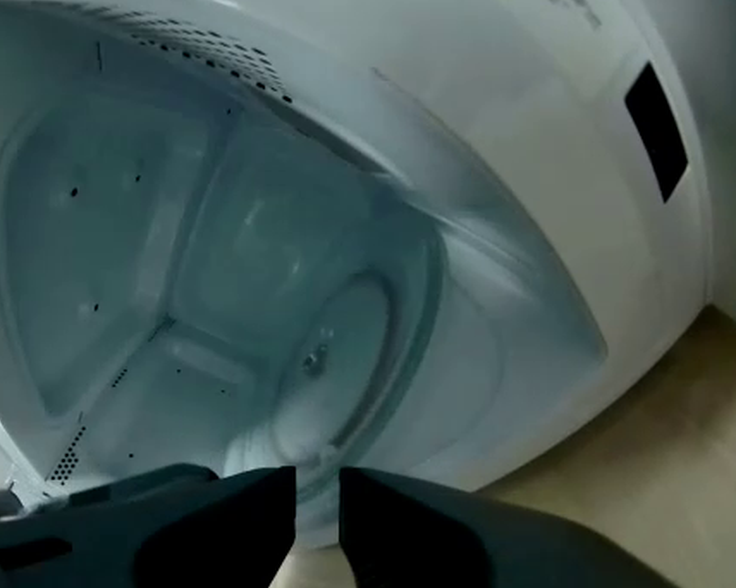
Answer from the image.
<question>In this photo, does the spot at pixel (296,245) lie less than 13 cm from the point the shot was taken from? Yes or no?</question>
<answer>no</answer>
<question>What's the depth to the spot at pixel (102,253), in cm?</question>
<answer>about 14.2 cm</answer>
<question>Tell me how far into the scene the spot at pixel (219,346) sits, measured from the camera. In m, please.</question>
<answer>about 0.314 m</answer>
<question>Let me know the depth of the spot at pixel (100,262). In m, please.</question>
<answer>about 0.143 m</answer>
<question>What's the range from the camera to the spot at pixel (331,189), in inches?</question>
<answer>about 10.1 in</answer>
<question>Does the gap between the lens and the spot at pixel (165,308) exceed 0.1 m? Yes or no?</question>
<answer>yes</answer>
